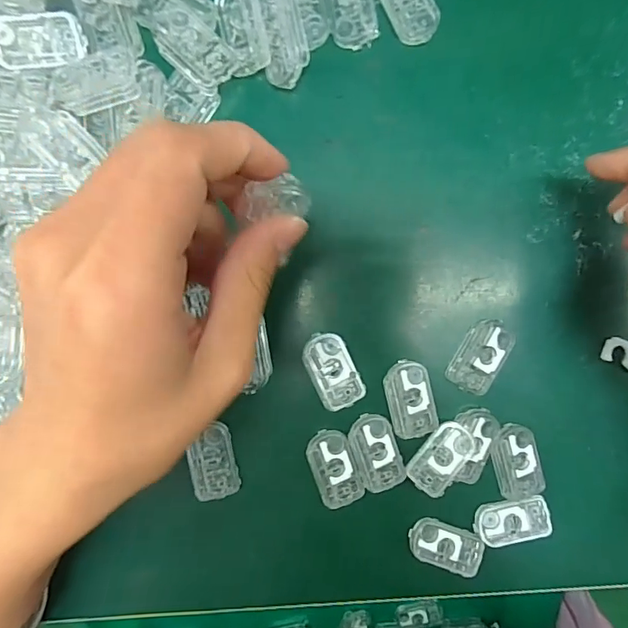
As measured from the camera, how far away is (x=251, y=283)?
5.73 inches

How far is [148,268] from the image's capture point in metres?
0.109

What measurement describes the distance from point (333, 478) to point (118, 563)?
133mm

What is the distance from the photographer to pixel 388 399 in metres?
0.217

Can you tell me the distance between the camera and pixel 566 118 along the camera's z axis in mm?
210

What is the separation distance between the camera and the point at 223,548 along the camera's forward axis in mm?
280

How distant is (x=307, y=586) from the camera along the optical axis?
0.280 meters

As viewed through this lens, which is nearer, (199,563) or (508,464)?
(508,464)

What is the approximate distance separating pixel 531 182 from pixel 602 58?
0.066m

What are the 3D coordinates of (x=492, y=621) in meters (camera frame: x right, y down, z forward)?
(0.144, 0.248, 0.336)

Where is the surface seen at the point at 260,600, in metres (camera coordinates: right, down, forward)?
(-0.033, 0.180, 0.277)

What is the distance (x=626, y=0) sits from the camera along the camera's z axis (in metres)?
0.208

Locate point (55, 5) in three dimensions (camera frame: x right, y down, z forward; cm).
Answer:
(-10.8, -12.9, 21.3)

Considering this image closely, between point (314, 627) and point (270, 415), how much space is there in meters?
0.191

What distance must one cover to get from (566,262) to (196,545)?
263 millimetres

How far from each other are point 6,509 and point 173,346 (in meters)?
0.083

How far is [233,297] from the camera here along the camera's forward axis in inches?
5.65

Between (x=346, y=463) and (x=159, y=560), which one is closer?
(x=346, y=463)

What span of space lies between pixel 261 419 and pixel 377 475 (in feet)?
0.346

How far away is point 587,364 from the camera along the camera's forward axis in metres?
0.215

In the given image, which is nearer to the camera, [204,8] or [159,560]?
[204,8]
